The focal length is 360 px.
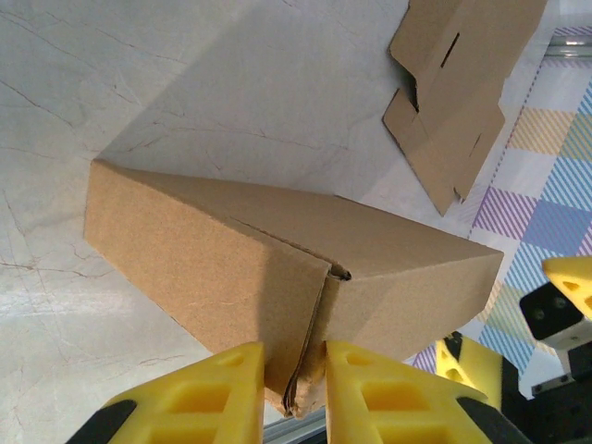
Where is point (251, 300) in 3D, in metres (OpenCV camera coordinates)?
(-0.011, 0.022, 0.104)

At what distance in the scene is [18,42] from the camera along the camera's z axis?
136 mm

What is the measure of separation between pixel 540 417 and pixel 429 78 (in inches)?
11.32

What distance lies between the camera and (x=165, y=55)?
0.176 metres

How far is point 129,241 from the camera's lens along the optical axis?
0.491ft

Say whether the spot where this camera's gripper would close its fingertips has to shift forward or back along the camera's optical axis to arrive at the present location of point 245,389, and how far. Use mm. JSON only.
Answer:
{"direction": "back", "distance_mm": 26}

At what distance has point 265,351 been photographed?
0.099m

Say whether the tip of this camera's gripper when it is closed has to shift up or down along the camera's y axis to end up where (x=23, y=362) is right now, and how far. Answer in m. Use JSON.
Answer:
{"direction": "down", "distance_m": 0.033}

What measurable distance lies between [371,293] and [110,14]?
0.157m

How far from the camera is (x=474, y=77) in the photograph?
0.430 metres

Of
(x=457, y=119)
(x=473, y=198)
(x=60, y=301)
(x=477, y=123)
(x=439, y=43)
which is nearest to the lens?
(x=60, y=301)

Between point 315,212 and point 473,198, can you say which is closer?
point 315,212

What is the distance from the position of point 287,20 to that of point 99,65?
117 millimetres

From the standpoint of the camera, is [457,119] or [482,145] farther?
[482,145]

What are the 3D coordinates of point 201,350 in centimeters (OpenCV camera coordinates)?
(-6.5, 9.2, 26.2)

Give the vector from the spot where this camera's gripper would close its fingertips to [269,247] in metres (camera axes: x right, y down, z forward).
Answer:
(-0.007, -0.029, 0.007)

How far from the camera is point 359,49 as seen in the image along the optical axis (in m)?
0.279

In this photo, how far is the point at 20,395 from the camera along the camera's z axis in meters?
0.179

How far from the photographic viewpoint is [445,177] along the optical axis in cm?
48.0

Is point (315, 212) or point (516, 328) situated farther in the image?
point (516, 328)

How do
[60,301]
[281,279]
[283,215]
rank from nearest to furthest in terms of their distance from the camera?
[281,279] → [283,215] → [60,301]

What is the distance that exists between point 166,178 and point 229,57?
0.083 meters

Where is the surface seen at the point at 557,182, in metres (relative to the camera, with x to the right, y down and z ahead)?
(0.505, -0.077, 0.680)

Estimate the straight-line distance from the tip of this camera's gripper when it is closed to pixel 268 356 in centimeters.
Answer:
0.8

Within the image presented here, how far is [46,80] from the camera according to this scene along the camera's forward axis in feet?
0.477

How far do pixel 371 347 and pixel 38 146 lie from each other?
0.154m
